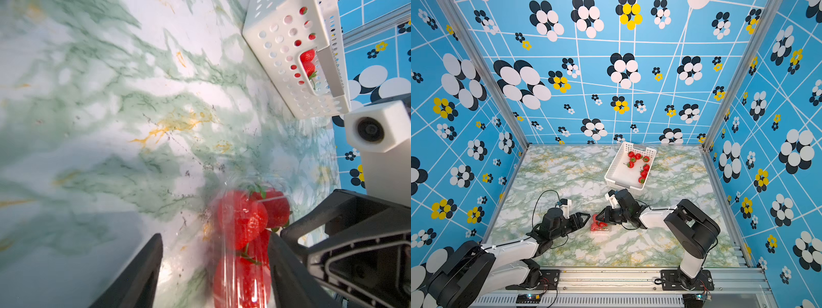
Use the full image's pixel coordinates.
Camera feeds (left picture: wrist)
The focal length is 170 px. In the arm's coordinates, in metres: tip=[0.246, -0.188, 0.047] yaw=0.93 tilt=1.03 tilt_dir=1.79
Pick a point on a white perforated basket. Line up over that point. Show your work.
White perforated basket: at (291, 80)
Where the gripper would land: (174, 232)
Offset right in the image ≈ 0.164 m
Offset up in the image ≈ 0.173 m
Image right, in the arm's axes = (cos(yaw), sin(yaw)) = (cos(0.93), sin(0.93)) = (0.598, 0.802)
Image up, in the arm's axes = (-sin(yaw), cos(yaw)) = (-0.802, 0.598)
Move = offset right × image right + offset up × image up = 0.164 × (0.598, 0.802) + 0.173 × (-0.802, 0.598) = (-0.041, 0.235) m
New position = tip + move = (0.246, -0.188) + (-0.041, 0.235) = (0.205, 0.047) m
Distance to move = √((-0.041)² + 0.235²) = 0.239 m
Lined up before moving (within 0.02 m)? 0.239 ≥ 0.02, so no
